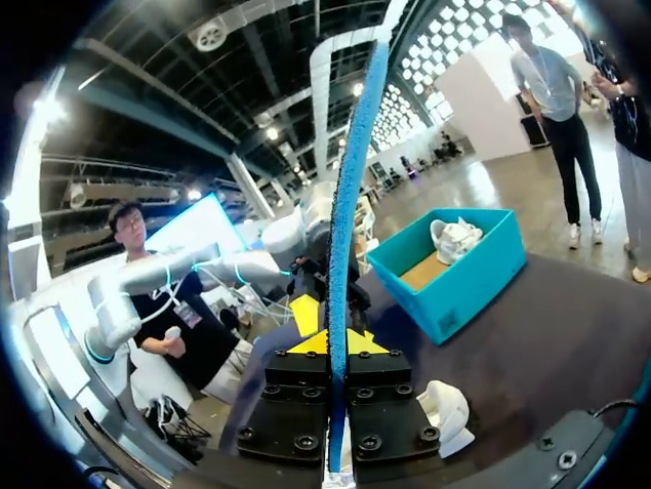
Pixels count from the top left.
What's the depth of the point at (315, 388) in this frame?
0.2 feet
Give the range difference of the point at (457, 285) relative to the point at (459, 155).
-17.9 feet
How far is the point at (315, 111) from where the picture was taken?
20.3 feet
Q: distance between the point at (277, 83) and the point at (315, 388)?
21.4 feet
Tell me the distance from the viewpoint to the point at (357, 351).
0.3 feet
